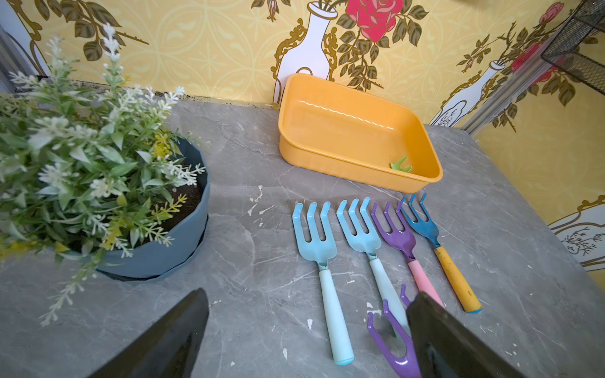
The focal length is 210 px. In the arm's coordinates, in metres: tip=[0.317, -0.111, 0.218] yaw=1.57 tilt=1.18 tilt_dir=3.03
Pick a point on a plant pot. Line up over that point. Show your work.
Plant pot: at (154, 259)
Spot straight below the gripper: (255, 344)
Offset right in the picture: about -0.110 m
Offset up in the picture: about 0.052 m
Picture right, in the arm's axes = (cos(yaw), sin(yaw)) = (cos(1.57), sin(1.57)) = (0.001, 1.000)
Picture up, in the arm's axes = (-sin(yaw), cos(yaw)) = (-1.000, 0.001)
Move = offset right * picture right + offset up * picture up = -0.110 * (0.001, 1.000) + 0.052 * (-1.000, 0.001) = (-0.052, -0.110) m
Goal = tip + move = (0.317, -0.111) + (-0.052, -0.110) = (0.265, -0.221) m
Distance to move = sqrt((-0.052)^2 + (-0.110)^2) = 0.122 m
Lined up before the move (within 0.02 m)? 0.122 >= 0.02, so no
